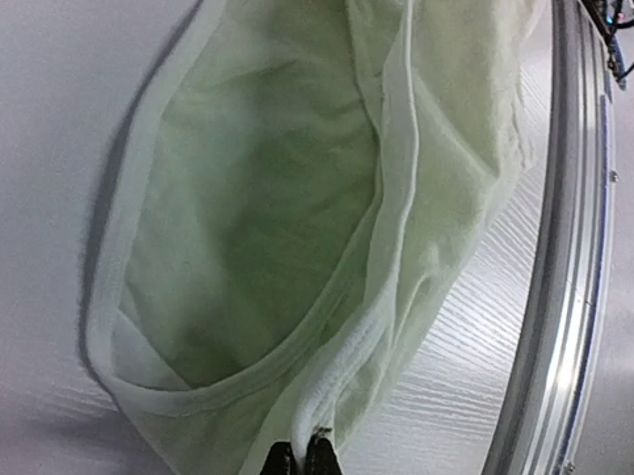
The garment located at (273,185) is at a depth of 0.141 metres.
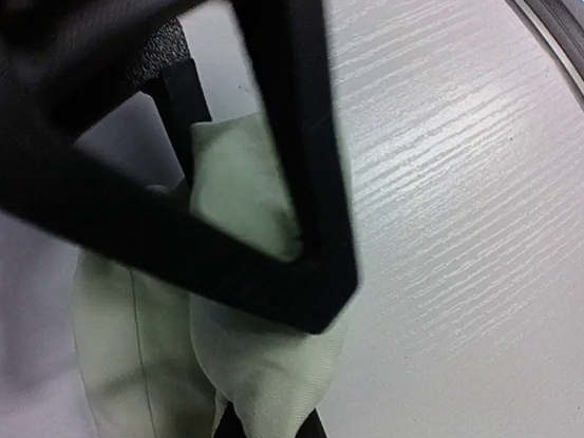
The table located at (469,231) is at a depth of 0.104 metres.
